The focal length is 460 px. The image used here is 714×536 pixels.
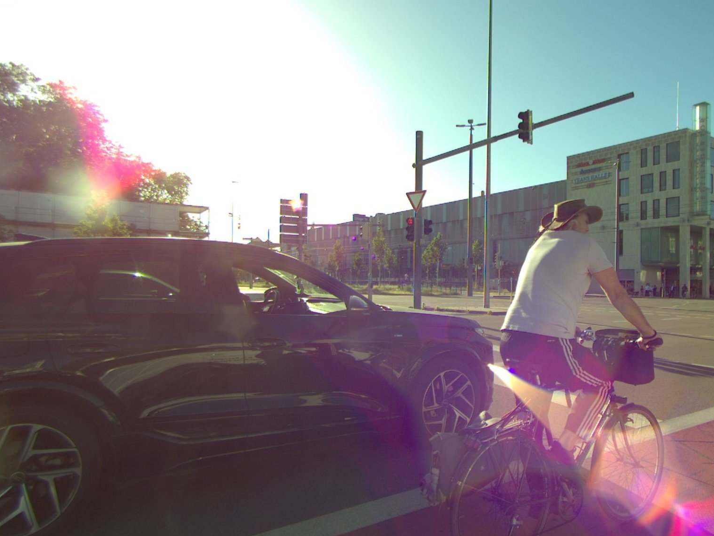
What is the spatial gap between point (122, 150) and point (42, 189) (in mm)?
12257

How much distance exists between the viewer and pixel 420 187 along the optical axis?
16.1 m

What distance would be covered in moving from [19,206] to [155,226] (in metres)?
10.3

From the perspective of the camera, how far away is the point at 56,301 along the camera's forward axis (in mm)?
2823

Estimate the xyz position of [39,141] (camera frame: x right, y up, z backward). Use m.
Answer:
(-30.73, 11.82, -48.09)

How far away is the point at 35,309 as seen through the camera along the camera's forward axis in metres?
2.67

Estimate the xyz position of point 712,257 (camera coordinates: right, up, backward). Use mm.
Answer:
(54427, 1605, -66936)

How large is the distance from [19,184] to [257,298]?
53.8 meters

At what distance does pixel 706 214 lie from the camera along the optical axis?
59.6m

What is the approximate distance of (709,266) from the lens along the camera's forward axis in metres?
69.9

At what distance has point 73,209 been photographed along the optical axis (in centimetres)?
4368

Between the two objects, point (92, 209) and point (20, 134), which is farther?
point (20, 134)

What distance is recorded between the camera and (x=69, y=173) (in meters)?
55.6

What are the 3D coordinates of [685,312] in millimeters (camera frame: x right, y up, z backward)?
(13325, -1737, -17840)

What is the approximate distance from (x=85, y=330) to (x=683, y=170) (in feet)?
232

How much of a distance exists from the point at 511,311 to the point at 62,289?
2542 millimetres

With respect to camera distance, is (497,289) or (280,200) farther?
(280,200)

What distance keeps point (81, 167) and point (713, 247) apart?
8101cm

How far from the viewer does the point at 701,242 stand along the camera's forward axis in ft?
194

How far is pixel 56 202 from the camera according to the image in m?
43.1

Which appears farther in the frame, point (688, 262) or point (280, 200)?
point (688, 262)

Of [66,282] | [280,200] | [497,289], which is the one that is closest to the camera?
[497,289]

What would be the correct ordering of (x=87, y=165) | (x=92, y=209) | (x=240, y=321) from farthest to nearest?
1. (x=87, y=165)
2. (x=92, y=209)
3. (x=240, y=321)
